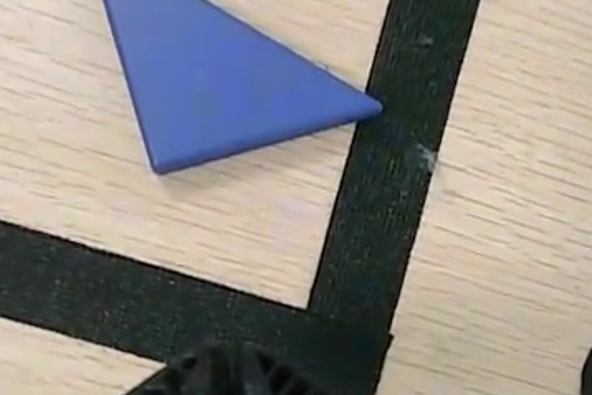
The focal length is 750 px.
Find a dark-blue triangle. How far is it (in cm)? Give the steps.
Pixel: (209, 70)
Opposite edges: (149, 164), (237, 16)
Span in pixels = √((237 − 149)² + (164 − 16)²) = 172 px
Physical span ≈ 3.3 cm
Depth = focal length × physical span ÷ span in pixels = 750 × 3.3 ÷ 172 = 14.4 cm
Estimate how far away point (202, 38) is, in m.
0.146
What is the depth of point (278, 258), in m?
0.156
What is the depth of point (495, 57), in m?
0.161
